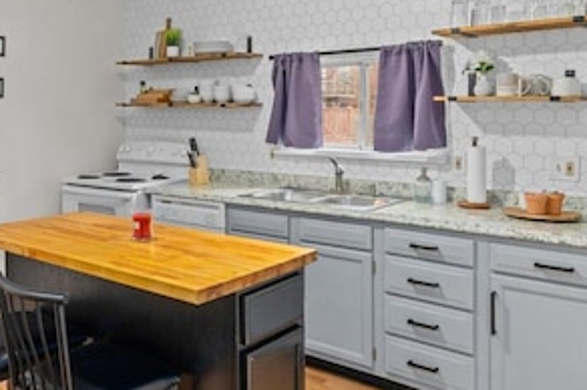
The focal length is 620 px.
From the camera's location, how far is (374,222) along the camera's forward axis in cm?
347

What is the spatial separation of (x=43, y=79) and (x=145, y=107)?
3.10 ft

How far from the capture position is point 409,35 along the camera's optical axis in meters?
3.95

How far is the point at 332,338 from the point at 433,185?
1.03 m

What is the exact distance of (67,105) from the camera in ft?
15.9

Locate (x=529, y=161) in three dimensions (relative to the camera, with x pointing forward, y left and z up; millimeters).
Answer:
(3649, -1216, 201)

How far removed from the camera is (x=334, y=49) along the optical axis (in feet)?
13.9

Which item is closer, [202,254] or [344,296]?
[202,254]

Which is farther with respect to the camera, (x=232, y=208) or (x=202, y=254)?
(x=232, y=208)

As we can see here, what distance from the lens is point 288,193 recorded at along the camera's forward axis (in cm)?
423

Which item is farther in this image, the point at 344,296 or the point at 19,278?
the point at 344,296

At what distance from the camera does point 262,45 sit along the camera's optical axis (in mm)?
4538

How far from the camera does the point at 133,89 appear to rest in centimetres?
535

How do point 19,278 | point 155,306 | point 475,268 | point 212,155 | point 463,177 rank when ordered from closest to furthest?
point 155,306 < point 19,278 < point 475,268 < point 463,177 < point 212,155

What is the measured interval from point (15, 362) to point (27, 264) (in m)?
0.71

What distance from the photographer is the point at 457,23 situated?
3.64 meters

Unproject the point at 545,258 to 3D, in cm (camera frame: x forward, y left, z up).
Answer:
(305, -106, -25)

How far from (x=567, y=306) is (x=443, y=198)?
3.15 feet

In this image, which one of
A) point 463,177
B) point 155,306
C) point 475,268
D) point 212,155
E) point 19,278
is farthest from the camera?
point 212,155

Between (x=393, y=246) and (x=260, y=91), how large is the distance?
1.71m

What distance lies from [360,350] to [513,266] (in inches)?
37.2

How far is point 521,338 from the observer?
3.17 m

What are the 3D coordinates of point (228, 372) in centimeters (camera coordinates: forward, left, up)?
(206, 22, -55)
